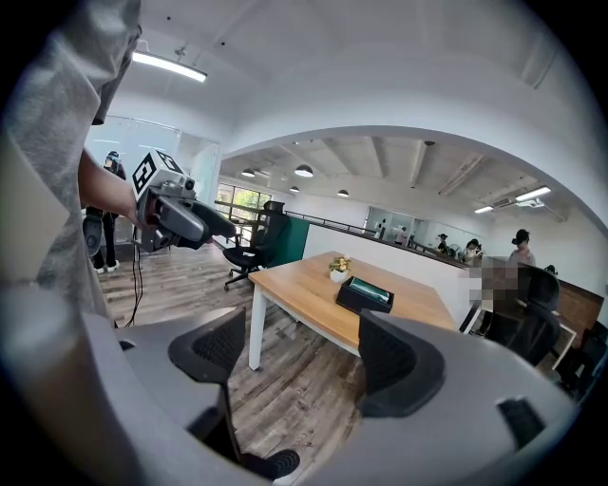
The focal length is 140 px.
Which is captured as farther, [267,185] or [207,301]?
[267,185]

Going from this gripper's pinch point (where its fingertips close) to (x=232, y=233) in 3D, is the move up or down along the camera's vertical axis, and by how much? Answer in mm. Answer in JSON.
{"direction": "up", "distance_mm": 63}

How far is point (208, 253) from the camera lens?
98.46 inches

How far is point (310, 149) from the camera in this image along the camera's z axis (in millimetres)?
4811

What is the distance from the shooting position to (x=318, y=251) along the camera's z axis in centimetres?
160.8

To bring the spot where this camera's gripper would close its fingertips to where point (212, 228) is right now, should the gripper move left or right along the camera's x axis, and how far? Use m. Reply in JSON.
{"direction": "left", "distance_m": 0.165}

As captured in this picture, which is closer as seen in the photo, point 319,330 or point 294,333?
point 319,330

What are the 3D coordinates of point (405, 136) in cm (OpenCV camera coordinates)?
(109.4, -112.3, 115.1)

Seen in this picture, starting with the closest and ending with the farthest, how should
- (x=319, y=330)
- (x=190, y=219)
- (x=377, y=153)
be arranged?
(x=190, y=219), (x=319, y=330), (x=377, y=153)

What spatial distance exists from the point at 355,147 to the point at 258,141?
11.673 feet

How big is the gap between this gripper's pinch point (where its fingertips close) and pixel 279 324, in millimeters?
1445

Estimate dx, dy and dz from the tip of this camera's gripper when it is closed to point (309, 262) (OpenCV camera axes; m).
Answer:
(0.043, 0.106, 0.879)

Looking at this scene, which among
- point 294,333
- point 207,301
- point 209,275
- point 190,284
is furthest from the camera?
point 209,275

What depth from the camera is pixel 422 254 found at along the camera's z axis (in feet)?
3.350

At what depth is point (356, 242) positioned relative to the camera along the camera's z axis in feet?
4.459

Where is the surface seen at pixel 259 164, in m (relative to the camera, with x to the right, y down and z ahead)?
(-1.999, -3.397, 5.876)

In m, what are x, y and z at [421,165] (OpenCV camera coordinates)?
(3.939, -2.495, 3.684)

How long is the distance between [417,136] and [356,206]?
5.564 m

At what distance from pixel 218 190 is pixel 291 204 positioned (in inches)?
146.68

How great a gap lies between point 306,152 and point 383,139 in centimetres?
283.9

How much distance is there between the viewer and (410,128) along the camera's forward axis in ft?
3.288

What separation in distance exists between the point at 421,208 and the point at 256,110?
271.21 inches

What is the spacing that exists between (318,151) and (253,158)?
2.947 m

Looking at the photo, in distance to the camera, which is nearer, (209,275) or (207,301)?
(207,301)

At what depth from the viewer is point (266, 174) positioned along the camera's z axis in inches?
237.53

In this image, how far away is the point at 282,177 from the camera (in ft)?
21.000

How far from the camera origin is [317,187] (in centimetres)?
725.9
